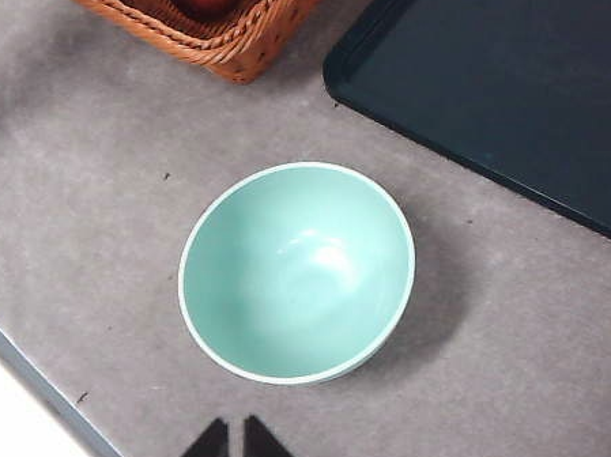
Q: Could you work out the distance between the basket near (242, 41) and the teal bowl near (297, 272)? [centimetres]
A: 14.1
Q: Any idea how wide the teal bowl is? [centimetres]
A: 12.0
